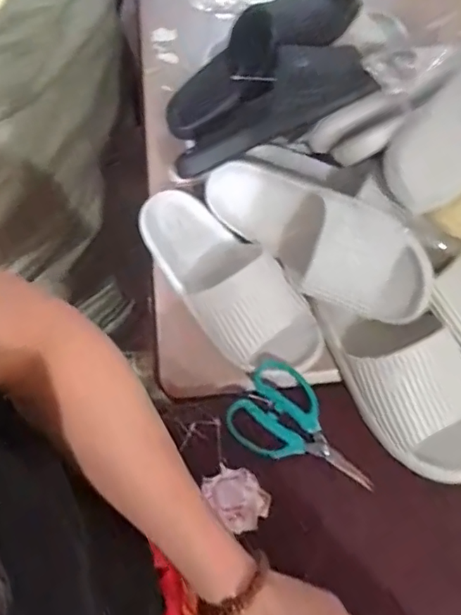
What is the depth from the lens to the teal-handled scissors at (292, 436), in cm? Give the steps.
Edge pixels: (237, 398), (372, 490)
Real size across the line of sight ≈ 16.4 cm
Apparent size = √((372 - 237)² + (490 - 398)²) = 163 px
Focal length ≈ 510 px
Distance = focal length × real size / apparent size = 510 × 16.4 / 163 = 51.3 cm
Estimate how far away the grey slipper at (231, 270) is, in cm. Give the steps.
Edge pixels: (167, 191), (302, 371)
Real size across the line of sight ≈ 24.2 cm
Apparent size = √((302 - 167)² + (371 - 191)²) = 225 px
Distance = focal length × real size / apparent size = 510 × 24.2 / 225 = 54.9 cm
